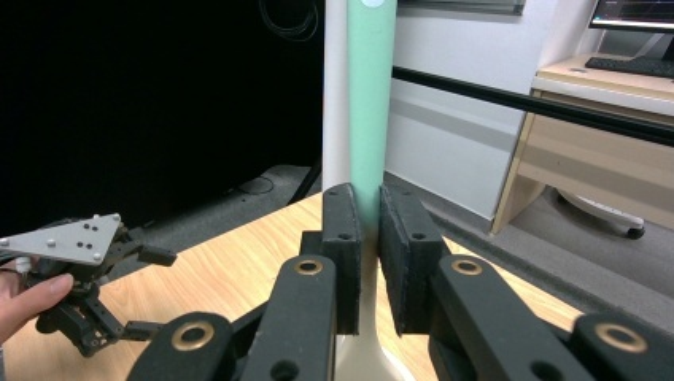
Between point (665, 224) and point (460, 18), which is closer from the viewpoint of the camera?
point (665, 224)

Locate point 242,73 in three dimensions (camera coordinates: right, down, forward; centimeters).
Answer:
(-40.9, -50.8, 150.3)

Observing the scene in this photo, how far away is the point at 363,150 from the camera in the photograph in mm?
94

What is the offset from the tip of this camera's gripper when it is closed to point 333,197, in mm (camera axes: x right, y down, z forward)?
(-10, -4, -17)

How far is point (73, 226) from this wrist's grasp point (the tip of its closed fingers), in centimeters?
31.7

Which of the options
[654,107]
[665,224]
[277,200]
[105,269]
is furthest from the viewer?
[277,200]

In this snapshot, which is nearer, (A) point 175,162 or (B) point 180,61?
(B) point 180,61

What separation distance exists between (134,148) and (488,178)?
4.853ft

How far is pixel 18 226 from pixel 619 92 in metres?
2.058

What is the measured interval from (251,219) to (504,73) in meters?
1.261

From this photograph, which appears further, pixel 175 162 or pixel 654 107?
pixel 175 162

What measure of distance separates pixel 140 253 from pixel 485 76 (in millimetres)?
1423

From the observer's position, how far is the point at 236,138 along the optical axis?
5.333 feet

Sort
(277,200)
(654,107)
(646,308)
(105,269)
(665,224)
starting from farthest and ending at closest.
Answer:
(277,200)
(646,308)
(665,224)
(654,107)
(105,269)

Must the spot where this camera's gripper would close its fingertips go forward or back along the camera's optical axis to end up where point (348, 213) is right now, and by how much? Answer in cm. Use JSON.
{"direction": "back", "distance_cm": 2.6}

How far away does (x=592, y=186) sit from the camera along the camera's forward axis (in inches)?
49.54

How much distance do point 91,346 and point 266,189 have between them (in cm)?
160.0

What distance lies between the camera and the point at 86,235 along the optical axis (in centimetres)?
31.2

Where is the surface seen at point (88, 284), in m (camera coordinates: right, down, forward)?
(-0.238, 0.091, 0.329)

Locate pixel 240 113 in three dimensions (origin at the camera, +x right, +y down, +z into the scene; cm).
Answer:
(-43.7, -35.1, 158.0)

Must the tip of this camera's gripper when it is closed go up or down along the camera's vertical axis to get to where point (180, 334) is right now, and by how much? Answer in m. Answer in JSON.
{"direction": "down", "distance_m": 0.016}

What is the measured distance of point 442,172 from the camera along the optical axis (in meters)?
1.701

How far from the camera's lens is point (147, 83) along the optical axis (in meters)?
1.264

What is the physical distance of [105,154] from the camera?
1273 millimetres

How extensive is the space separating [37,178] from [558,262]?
2.011 m

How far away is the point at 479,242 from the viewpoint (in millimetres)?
1566

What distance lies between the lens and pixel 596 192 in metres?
1.253
